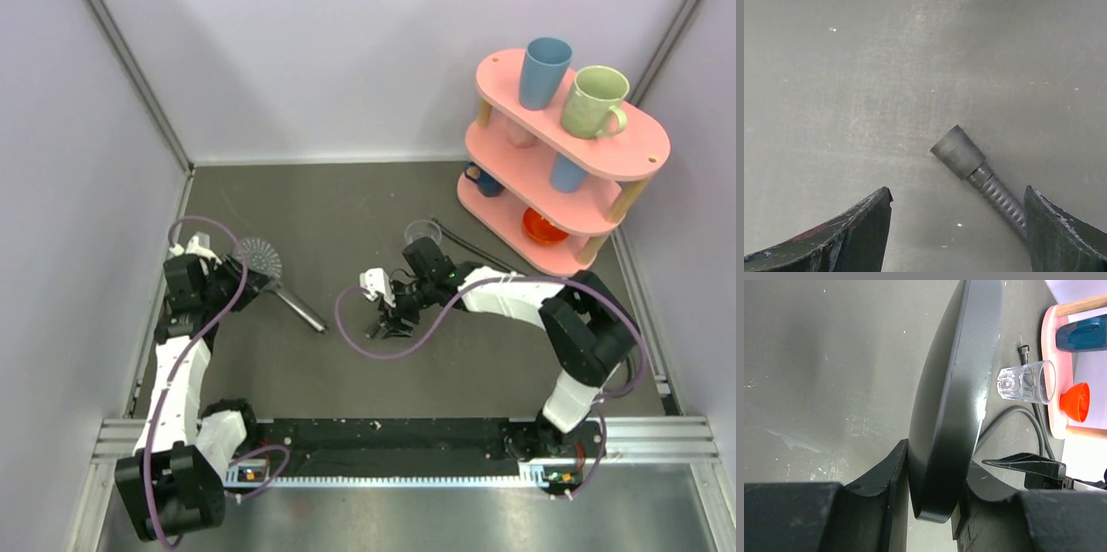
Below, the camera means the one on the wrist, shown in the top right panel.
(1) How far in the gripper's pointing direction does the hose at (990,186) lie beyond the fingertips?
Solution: 2.6 centimeters
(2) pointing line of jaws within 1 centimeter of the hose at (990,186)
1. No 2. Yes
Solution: 1. No
